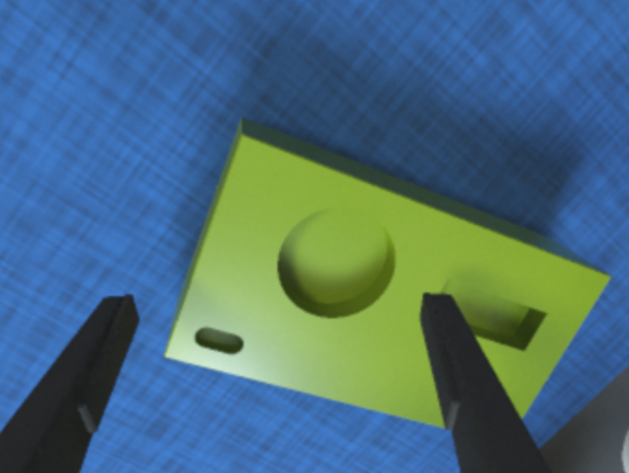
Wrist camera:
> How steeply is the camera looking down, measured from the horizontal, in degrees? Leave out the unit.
69
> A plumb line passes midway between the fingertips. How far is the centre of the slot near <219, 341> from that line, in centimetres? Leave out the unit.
3.0
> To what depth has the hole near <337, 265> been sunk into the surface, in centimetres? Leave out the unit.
1.1
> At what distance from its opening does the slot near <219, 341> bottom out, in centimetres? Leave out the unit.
0.5
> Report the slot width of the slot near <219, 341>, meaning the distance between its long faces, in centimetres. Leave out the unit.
0.8
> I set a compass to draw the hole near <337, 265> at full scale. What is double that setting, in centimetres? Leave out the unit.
3.7
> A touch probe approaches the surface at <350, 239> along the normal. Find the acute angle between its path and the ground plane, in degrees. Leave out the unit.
90
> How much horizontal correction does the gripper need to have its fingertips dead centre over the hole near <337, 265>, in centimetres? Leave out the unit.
2.0
